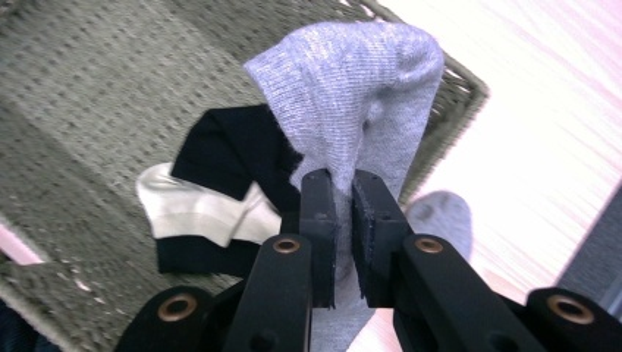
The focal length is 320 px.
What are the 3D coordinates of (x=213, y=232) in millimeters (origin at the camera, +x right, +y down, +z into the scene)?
(-78, 46, 257)

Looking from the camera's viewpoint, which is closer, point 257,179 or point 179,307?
point 179,307

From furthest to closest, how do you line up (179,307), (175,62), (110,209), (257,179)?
(175,62) > (110,209) > (257,179) > (179,307)

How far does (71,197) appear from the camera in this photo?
0.280m

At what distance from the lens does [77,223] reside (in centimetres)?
27.4

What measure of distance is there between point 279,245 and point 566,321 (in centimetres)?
5.4

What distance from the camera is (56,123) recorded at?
0.946ft

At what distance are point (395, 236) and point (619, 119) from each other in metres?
0.376

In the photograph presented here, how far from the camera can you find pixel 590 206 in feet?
0.991

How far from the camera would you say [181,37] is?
0.304m

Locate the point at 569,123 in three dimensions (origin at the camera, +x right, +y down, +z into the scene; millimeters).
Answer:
(255, -51, 311)

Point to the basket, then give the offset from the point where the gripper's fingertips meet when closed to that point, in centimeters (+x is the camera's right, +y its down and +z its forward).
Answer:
(88, 94), offset (-21.4, -8.2, 18.1)

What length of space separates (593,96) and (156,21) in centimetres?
43.5

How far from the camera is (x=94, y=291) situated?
0.214 m

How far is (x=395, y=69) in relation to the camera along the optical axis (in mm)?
84

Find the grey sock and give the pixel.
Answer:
[352, 94]

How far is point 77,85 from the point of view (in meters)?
0.294

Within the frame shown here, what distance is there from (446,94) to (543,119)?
0.175 metres

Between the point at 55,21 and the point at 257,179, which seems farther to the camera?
the point at 55,21
